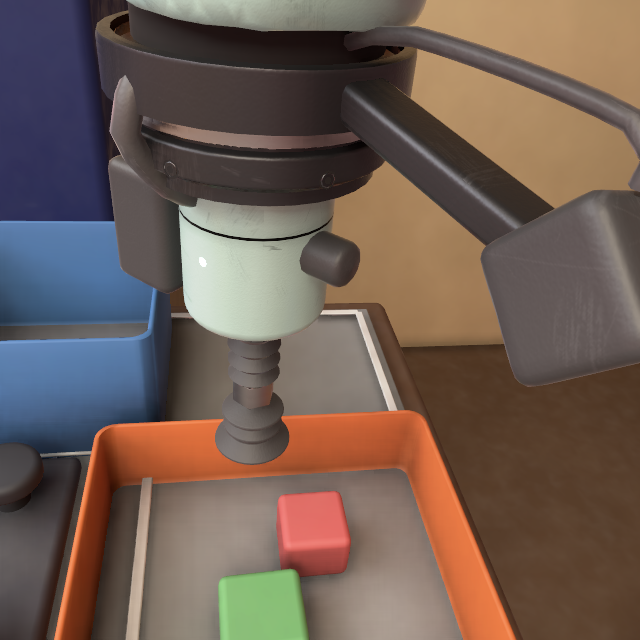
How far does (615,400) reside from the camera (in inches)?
62.21

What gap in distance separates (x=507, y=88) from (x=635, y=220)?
137.8 cm

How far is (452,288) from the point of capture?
160.6 centimetres

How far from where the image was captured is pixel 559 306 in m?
0.086

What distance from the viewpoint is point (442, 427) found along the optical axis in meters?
1.448

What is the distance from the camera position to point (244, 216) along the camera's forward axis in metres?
0.140

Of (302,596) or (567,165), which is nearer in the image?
(302,596)

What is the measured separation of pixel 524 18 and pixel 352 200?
19.95 inches

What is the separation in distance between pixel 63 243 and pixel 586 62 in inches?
49.62

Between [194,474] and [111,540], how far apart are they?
56 mm

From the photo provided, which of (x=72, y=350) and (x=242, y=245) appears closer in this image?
(x=242, y=245)

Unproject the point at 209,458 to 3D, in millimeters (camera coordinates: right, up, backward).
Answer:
(-63, -79, -349)

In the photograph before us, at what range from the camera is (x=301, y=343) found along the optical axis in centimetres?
47.2

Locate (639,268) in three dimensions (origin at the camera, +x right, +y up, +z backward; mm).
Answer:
(41, 7, -79)

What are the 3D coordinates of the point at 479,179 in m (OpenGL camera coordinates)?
(0.026, 0.023, -0.101)

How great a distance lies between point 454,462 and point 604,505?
12.50 inches

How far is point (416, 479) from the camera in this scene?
1.179ft

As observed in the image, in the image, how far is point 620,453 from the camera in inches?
56.07

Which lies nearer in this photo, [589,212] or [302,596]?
[589,212]

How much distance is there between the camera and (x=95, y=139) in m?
0.603

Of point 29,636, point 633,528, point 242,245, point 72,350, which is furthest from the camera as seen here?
point 633,528

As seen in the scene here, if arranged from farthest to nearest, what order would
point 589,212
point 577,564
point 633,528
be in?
point 633,528, point 577,564, point 589,212

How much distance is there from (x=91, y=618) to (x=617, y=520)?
1245 mm
